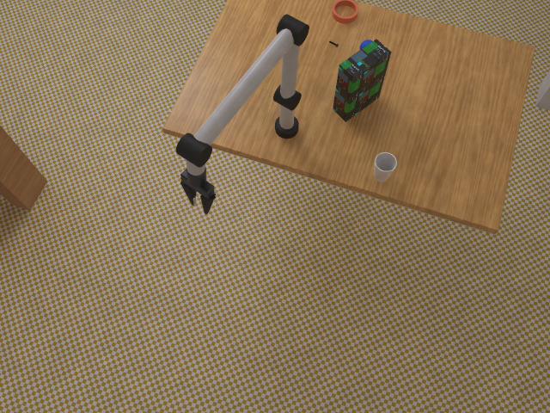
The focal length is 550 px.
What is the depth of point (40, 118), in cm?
289.4
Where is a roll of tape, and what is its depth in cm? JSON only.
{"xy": [343, 18], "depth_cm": 191.7}
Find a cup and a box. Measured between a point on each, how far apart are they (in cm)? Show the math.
Cup: at (384, 163), depth ≈ 166.9 cm
Box: at (360, 79), depth ≈ 160.0 cm
Gap in the image plane ≈ 25.2 cm
Depth gap = 166.9 - 160.0 = 6.9 cm
Total distance = √(gap in the image plane² + depth gap²) = √(25.2² + 6.9²) = 26.1 cm
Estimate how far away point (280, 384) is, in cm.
233.3
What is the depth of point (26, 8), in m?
3.208
